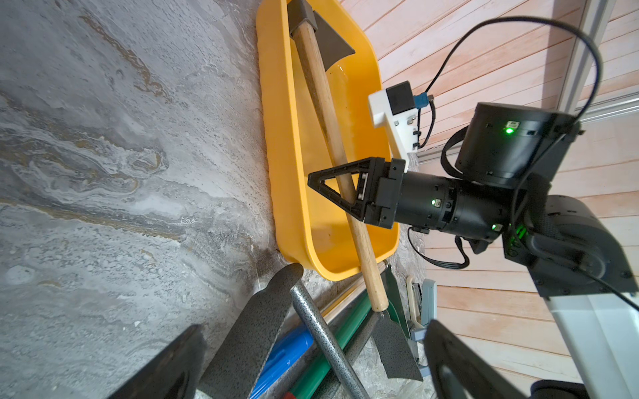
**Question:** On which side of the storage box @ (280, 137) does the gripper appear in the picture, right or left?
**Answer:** right

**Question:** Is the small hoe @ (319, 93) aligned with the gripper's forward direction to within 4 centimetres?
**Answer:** no

